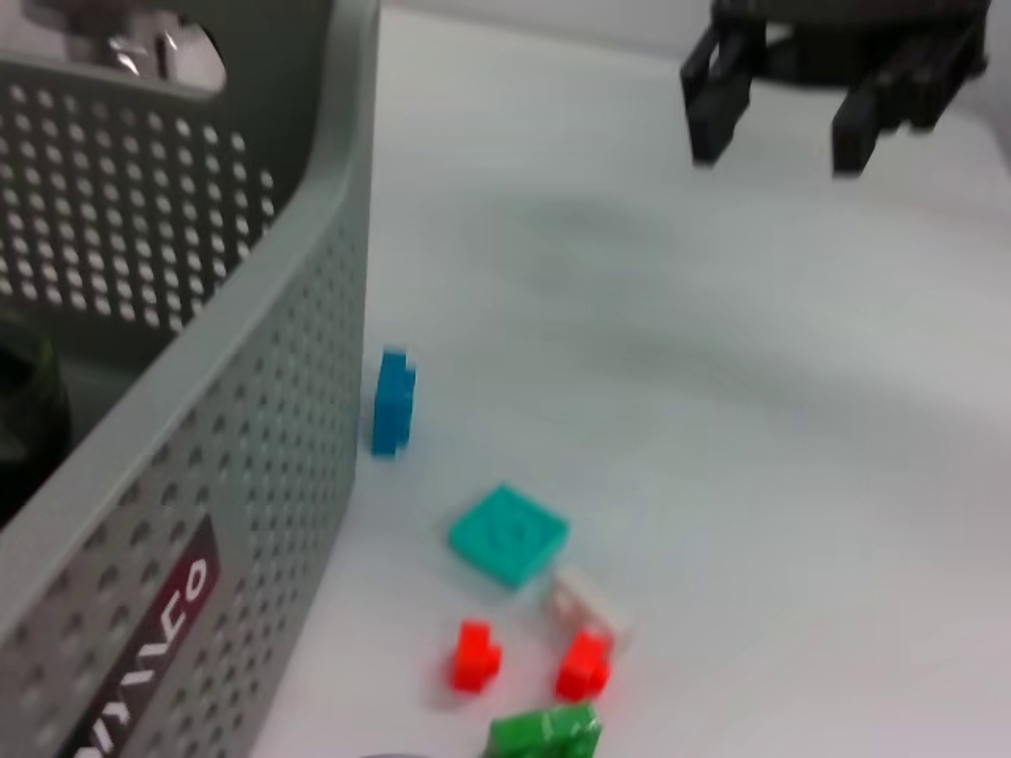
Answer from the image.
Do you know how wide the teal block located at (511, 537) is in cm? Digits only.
3.3
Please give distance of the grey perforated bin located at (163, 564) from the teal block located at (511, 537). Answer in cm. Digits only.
17.3
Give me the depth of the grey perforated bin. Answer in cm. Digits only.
18.1
